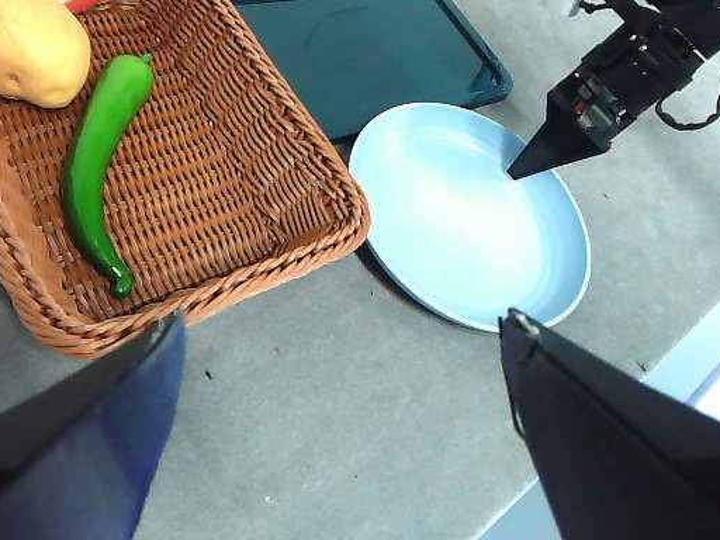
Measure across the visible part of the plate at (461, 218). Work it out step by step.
Real size ≈ 19.6 cm
Opposite edges: (370, 122), (565, 317)
Size in the image = √((565 - 370)² + (317 - 122)²) = 276 px
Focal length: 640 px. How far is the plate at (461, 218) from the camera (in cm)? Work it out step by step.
Distance from the camera = focal length × real size / size in the image = 640 × 19.6 / 276 = 45.4 cm
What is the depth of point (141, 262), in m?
0.368
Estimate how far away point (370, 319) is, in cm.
41.5
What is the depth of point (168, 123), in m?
0.428
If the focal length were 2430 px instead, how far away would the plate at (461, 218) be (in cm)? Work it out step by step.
Distance from the camera = focal length × real size / size in the image = 2430 × 19.6 / 276 = 172.6 cm
